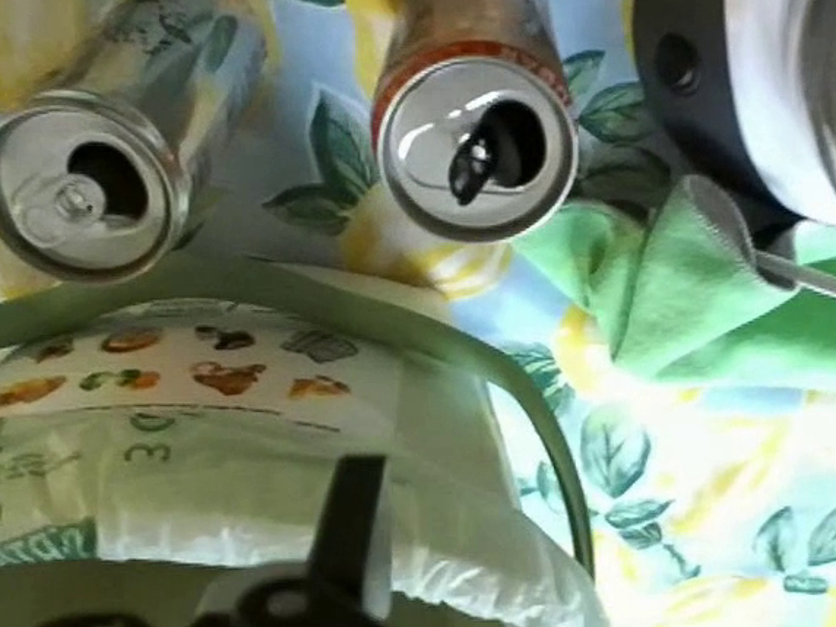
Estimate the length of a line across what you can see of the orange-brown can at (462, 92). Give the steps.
Actual size: about 5.2 cm
Edges: (373, 102), (565, 81)
Apparent size = sqrt((565 - 373)^2 + (102 - 81)^2) = 193 px
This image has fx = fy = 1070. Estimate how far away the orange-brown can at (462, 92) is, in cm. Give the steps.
Depth = focal length * actual size / apparent size = 1070 * 5.2 / 193 = 28.8 cm
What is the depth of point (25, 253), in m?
0.307
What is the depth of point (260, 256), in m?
0.475
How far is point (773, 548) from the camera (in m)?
0.572
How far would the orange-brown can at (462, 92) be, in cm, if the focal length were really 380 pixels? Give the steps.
Depth = focal length * actual size / apparent size = 380 * 5.2 / 193 = 10.2 cm
